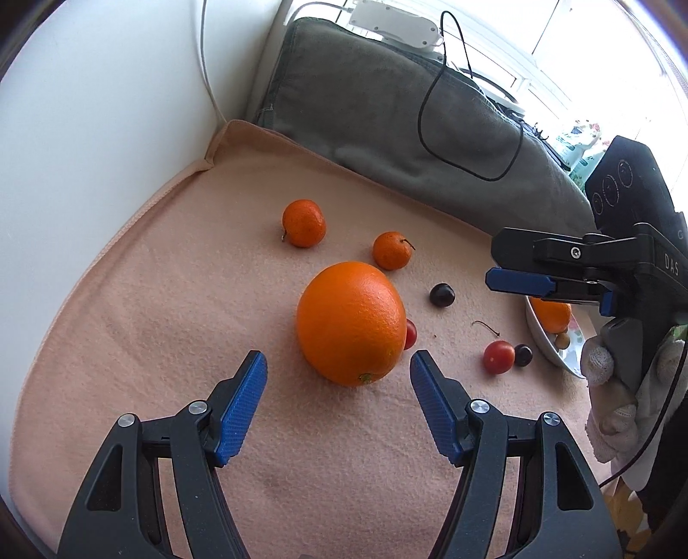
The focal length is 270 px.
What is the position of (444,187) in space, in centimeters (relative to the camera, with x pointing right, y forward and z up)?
(14.2, 31.9, 13.3)

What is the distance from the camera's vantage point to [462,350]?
214mm

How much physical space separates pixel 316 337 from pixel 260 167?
233 millimetres

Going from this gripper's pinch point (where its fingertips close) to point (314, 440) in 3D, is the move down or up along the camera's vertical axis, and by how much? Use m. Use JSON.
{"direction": "down", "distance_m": 0.049}

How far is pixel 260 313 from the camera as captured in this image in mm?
166

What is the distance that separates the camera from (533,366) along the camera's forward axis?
237mm

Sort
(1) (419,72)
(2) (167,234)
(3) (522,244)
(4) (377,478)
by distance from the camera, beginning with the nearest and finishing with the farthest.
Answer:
(3) (522,244) → (4) (377,478) → (2) (167,234) → (1) (419,72)

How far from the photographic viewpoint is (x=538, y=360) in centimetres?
24.7

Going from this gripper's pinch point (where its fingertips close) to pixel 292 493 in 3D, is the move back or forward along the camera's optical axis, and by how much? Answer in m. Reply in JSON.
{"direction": "back", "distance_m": 0.030}

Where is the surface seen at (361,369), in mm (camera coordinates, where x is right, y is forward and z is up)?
(11, 129, -42)

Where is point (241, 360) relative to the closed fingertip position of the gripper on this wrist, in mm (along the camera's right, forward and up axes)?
(-56, 10, -8)

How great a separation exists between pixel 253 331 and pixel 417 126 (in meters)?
0.29

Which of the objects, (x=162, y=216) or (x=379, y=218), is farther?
(x=379, y=218)

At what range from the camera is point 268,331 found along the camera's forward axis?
0.16m

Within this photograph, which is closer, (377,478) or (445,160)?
(377,478)

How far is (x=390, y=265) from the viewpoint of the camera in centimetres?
23.9

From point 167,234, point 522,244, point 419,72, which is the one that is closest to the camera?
point 522,244

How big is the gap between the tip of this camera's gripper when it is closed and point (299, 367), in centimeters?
3.4

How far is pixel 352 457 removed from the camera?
12.5 centimetres

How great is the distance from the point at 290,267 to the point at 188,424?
151mm

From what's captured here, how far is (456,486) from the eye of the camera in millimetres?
125

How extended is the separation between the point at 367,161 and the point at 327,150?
0.182 feet

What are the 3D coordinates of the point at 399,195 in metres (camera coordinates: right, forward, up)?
(0.082, 0.342, 0.124)

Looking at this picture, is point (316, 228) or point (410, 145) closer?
point (316, 228)

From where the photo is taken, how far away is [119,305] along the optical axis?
0.405 ft

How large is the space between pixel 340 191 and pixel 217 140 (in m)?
0.16

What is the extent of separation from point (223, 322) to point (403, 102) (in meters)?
0.31
